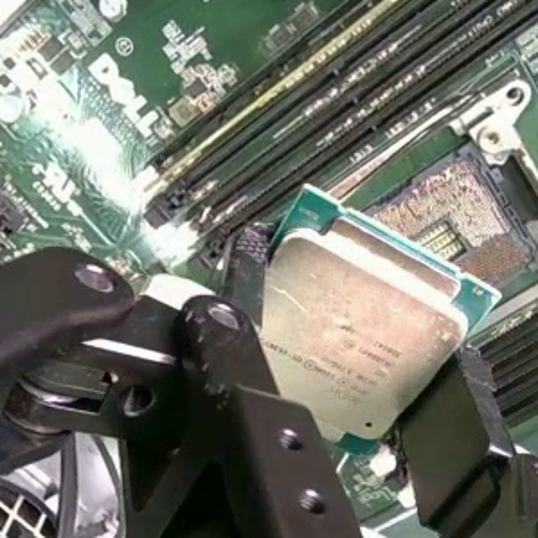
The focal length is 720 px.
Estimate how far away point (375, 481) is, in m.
0.300
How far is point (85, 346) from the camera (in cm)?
10.2
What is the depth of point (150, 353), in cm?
10.8
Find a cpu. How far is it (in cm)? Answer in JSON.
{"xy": [366, 342], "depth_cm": 15.0}
